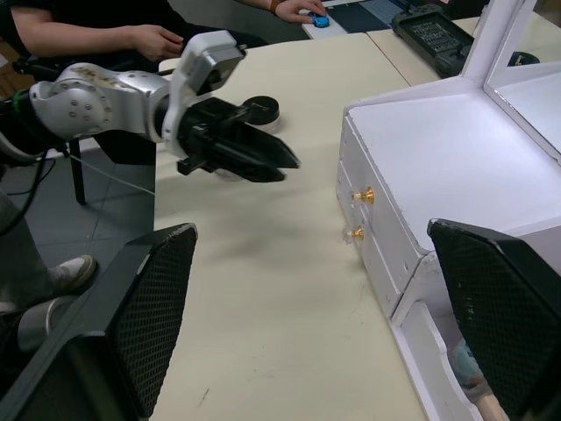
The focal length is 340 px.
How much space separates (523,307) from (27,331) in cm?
50.1

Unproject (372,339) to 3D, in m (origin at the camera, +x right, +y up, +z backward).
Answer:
(0.080, -0.116, -0.298)

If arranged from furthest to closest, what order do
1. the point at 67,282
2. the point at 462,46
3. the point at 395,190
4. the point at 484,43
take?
the point at 67,282
the point at 462,46
the point at 484,43
the point at 395,190

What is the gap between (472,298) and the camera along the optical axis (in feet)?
0.267

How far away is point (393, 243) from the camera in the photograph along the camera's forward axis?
0.252 m

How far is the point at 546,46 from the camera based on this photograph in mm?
568

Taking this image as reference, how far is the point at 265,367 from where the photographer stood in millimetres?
287

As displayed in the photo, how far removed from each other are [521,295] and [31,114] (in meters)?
0.402

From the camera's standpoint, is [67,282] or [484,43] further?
[67,282]

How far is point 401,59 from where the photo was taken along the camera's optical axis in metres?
0.605

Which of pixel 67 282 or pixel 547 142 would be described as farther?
pixel 67 282

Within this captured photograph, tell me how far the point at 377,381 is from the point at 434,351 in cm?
6.3

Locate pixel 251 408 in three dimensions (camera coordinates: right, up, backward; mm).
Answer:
(-23, -159, -268)

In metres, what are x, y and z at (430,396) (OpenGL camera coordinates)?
(0.113, -0.144, -0.257)

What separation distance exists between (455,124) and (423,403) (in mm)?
223

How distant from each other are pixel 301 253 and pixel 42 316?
1.073ft

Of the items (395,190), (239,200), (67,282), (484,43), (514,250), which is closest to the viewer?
(514,250)

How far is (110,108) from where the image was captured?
0.324 m

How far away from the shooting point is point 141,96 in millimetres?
314

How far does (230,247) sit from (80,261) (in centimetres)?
101.6

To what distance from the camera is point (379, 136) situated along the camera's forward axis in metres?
0.280

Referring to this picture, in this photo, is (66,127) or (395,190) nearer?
(395,190)

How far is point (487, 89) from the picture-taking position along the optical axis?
12.18 inches
